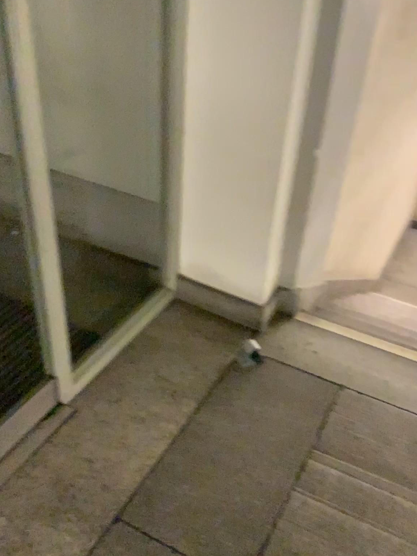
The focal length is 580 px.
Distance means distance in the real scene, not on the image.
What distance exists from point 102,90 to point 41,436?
126 centimetres

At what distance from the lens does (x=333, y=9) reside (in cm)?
163

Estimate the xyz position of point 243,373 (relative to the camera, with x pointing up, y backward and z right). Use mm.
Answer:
(-322, -1936, 117)

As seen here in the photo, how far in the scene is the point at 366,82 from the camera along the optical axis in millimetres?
2002

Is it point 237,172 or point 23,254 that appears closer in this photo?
point 237,172

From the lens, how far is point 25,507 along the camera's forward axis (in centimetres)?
147

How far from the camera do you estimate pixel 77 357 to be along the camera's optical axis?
1.86m

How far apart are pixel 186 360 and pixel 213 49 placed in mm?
983

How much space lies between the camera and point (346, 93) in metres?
1.88

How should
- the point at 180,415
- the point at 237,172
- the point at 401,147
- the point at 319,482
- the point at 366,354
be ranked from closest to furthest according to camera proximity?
the point at 319,482 < the point at 180,415 < the point at 237,172 < the point at 366,354 < the point at 401,147

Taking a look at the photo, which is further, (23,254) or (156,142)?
(23,254)

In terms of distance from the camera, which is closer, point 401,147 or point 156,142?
point 156,142

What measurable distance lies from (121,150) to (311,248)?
2.70 ft

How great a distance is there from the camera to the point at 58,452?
162 cm

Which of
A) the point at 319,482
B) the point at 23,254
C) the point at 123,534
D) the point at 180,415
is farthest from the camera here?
the point at 23,254

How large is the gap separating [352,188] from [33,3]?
5.08ft

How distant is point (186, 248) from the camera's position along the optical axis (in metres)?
2.15

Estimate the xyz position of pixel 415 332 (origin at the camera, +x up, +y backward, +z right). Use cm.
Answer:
(-24, -254, 91)

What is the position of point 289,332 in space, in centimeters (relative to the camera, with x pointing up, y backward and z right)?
(-20, -210, 30)

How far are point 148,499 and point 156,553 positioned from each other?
0.15 metres

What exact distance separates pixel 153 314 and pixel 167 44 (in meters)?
0.93

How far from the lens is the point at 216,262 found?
2.12m

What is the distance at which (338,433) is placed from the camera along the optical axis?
1.74 meters
